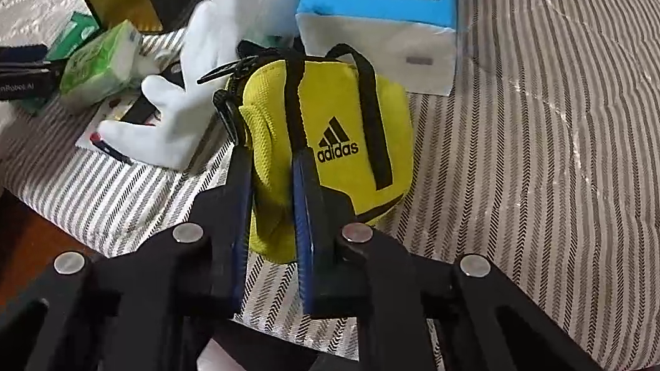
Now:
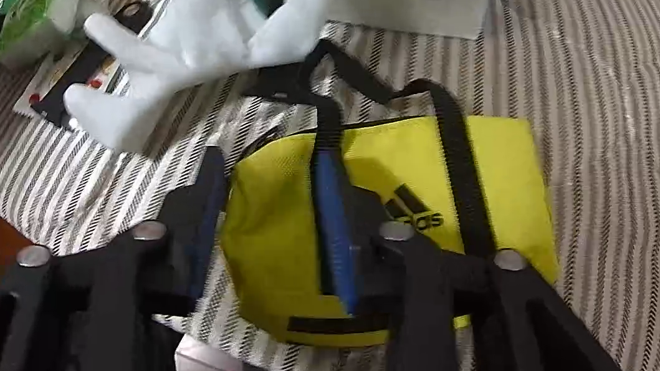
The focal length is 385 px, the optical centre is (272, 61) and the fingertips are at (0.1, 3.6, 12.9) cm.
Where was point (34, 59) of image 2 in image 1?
[92, 103]
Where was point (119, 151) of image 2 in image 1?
[175, 179]
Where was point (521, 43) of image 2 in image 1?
[486, 97]
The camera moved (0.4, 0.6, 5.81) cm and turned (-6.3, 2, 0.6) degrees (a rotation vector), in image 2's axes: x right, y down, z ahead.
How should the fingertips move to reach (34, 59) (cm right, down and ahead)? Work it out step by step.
Match in image 1: (92, 103)
Lens distortion: too large to triangulate
Depth by eye ~ 21.1 cm
Right of the camera ~ -15.1 cm
Down from the camera ~ -0.1 cm
Offset = (right, down, depth) - fingertips = (-15.1, -0.1, 21.1) - (0.1, 3.6, 12.9) = (-15.2, -3.7, 8.2) cm
Between the fingers? no
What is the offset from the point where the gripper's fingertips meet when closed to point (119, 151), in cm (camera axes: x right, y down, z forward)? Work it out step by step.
Match in image 1: (175, 179)
Lens distortion: too large to triangulate
Depth by eye ~ 15.8 cm
Right of the camera ~ -6.8 cm
Down from the camera ~ 4.0 cm
Offset = (right, down, depth) - fingertips = (-6.8, 4.0, 15.8) - (0.1, 3.6, 12.9) = (-6.9, 0.4, 2.9) cm
Between the fingers? no
